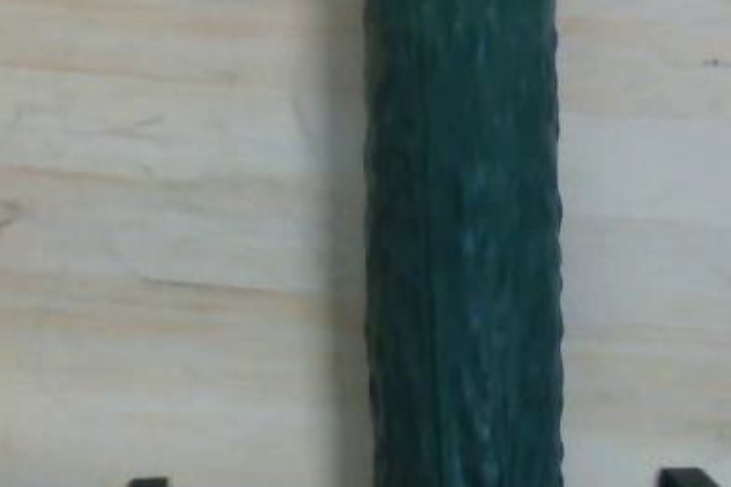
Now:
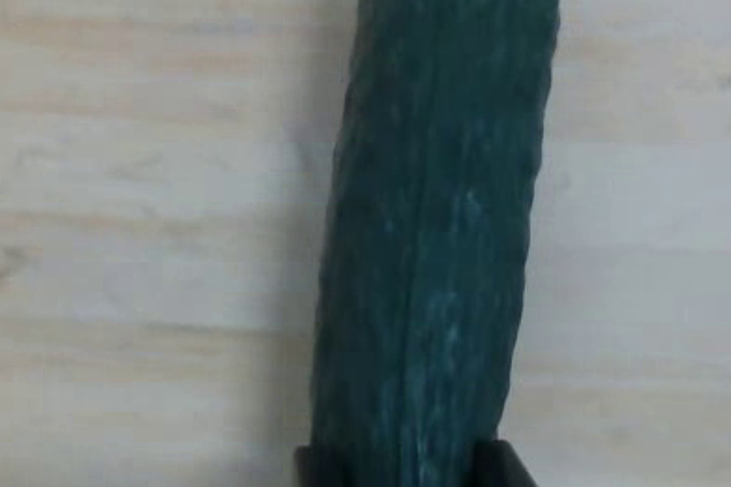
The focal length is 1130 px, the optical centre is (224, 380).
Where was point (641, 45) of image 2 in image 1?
[631, 25]
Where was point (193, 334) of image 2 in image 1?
[190, 290]
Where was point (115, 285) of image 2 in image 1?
[113, 241]
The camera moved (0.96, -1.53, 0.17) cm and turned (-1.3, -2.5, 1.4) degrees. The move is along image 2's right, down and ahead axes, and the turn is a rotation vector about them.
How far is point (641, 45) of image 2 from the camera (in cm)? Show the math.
Match in image 1: (631, 25)
Lens distortion: small
With the camera's turn undone = (631, 25) rotated by (1.3, 2.5, -1.4) degrees = (682, -20)
Parallax in y = -20 − 45 = -65 px
Pixels from centre = -20 − 380 = -400 px
Depth = (focal length × move down − pixels from centre × move ahead) / parallax = (1130 × (-1.53) − (-400) × 0.17) / (-65) = (-1728.9 − (-68)) / (-65) = -1660.9 / (-65) = 25.6 cm
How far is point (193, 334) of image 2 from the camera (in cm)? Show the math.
Match in image 1: (190, 290)
Lens distortion: small
With the camera's turn undone = (190, 290) rotated by (1.3, 2.5, -1.4) degrees = (237, 264)
Parallax in y = 264 − 334 = -70 px
Pixels from centre = 264 − 380 = -116 px
Depth = (focal length × move down − pixels from centre × move ahead) / parallax = (1130 × (-1.53) − (-116) × 0.17) / (-70) = (-1728.9 − (-19.72)) / (-70) = -1709.18 / (-70) = 24.4 cm
